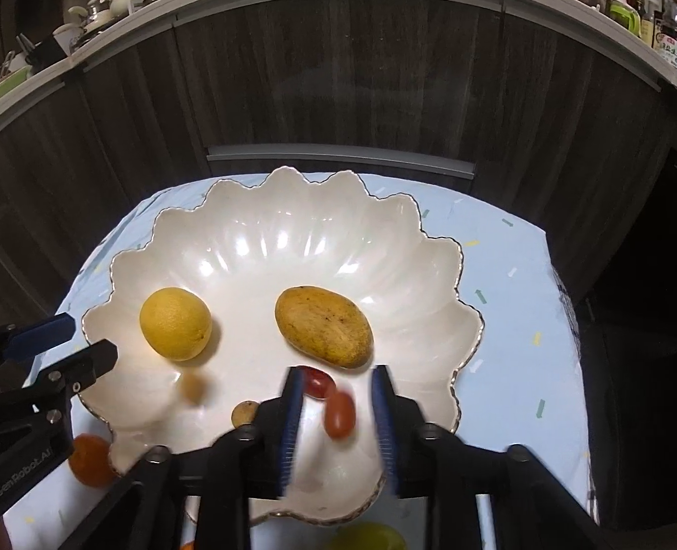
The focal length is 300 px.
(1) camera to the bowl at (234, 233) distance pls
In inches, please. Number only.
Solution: 10.8
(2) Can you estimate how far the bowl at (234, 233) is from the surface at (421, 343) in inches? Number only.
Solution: 7.6
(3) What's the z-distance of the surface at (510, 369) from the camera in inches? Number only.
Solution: 7.9
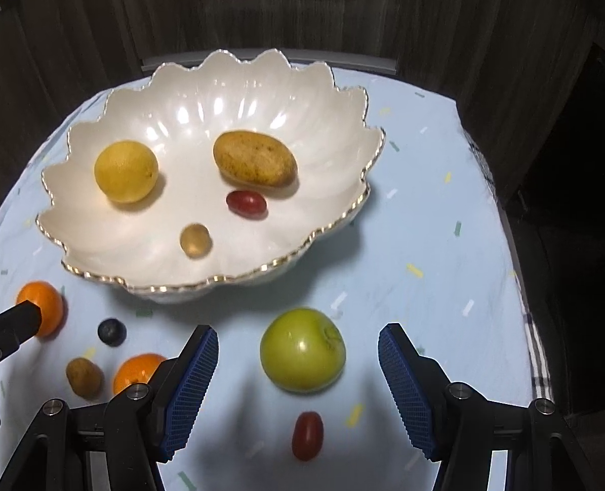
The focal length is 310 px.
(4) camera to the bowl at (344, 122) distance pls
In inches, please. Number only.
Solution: 9.9
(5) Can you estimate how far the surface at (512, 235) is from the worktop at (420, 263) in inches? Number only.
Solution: 27.3
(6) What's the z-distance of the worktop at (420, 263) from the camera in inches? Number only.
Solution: 8.8
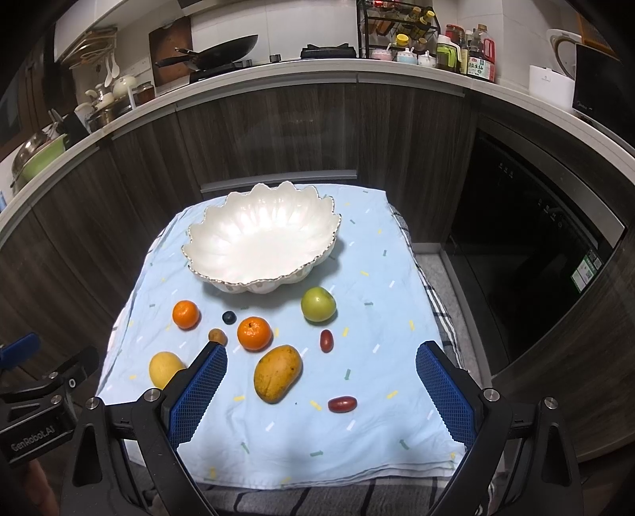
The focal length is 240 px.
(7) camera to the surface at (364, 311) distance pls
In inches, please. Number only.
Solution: 13.9
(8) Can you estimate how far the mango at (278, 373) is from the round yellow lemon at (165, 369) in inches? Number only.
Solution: 5.9
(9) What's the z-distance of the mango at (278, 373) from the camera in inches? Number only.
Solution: 10.5
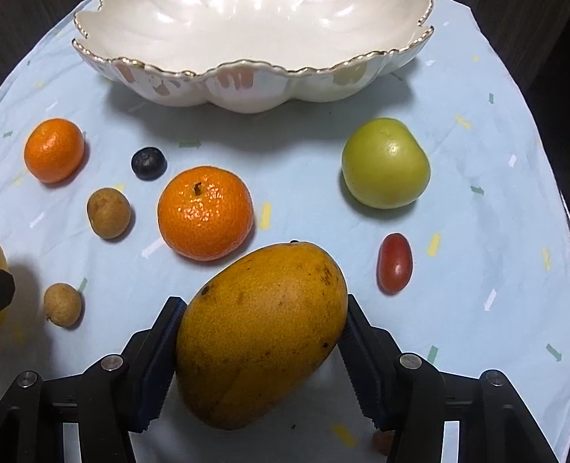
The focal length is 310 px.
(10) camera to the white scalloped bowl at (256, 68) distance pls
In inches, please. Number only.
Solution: 4.7
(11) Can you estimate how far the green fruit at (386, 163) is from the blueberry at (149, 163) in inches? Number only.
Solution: 5.2
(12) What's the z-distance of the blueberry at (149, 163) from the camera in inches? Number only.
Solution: 6.6
